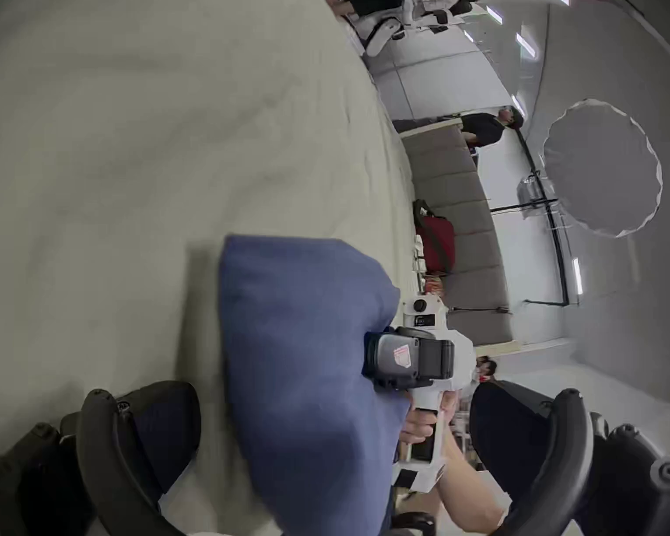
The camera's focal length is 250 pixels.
Depth reading at pixel (555, 292)? Roughly is fine. Tell me briefly. Looks like 15 ft.
Determine whether pixel (131, 181) is located at a distance greater than 0.095 ft from the camera. Write 1 for yes and 0 for no. 1
How much extra distance from the camera does pixel (415, 80) have compared with pixel (290, 48)? Roughly is fine. Answer in a sentence. Pixel (415, 80) is farther by 7 ft.
Tell me whether pixel (418, 52) is closer to the camera than pixel (517, 244). Write 1 for yes and 0 for no. 1
dist pixel (378, 103) to pixel (290, 48)? Roughly is fine. Tell me briefly. About 2 ft apart.
What is the direct line distance between pixel (555, 292) and pixel (415, 80)? Roughly is fine. Tell me briefly. About 20 ft.
